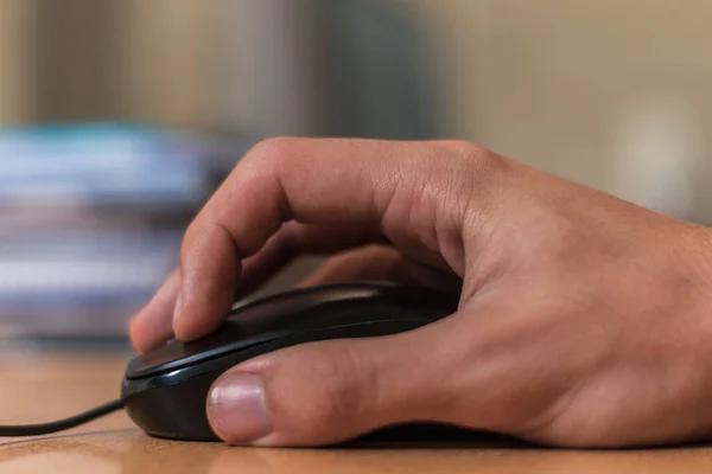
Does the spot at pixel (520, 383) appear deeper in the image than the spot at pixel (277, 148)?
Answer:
No
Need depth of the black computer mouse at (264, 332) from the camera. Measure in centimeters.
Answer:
34.6
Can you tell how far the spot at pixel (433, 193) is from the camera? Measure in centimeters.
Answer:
36.1
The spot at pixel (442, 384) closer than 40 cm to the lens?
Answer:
Yes
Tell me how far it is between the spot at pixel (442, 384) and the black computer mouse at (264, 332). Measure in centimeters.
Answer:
5.5
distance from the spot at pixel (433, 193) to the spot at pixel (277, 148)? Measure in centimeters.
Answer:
5.0
